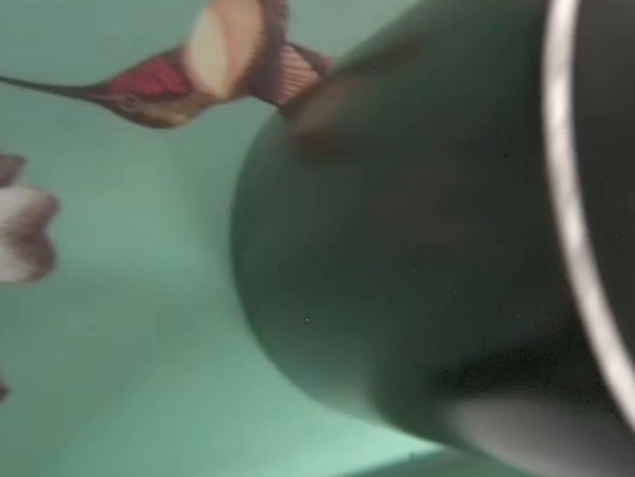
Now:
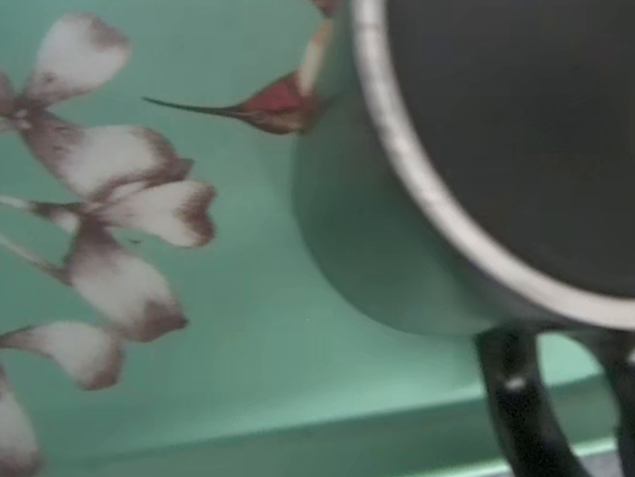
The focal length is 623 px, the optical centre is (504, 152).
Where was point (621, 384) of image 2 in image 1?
moved
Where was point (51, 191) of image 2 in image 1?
out of view
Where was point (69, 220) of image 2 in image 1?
out of view
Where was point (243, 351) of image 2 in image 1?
[93, 427]
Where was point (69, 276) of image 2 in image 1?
out of view
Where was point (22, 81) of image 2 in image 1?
out of view
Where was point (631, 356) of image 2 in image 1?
moved
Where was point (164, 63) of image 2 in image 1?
out of view
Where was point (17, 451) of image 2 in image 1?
out of view
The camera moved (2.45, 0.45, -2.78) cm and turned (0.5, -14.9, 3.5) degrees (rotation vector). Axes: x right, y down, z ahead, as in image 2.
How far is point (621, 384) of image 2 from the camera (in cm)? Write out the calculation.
In image 1: it moved, so can't triangulate
Depth by eye ≈ 9.4 cm
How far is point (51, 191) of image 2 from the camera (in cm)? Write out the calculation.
In image 1: out of view, so can't triangulate
Depth by eye ≈ 14.2 cm
